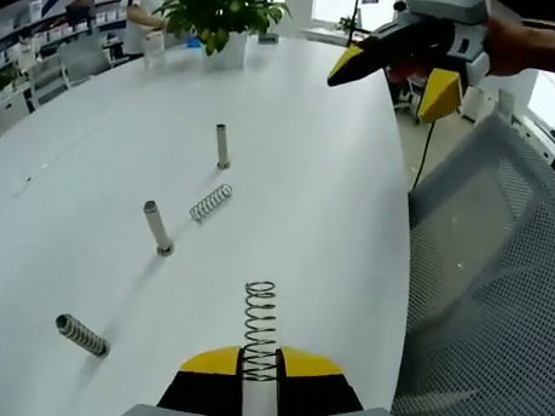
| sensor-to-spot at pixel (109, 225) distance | 0.239 m |
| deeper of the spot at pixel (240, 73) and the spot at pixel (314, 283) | the spot at pixel (240, 73) |
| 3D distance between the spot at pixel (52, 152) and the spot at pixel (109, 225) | 0.314 m |
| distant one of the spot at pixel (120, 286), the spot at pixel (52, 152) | the spot at pixel (52, 152) |
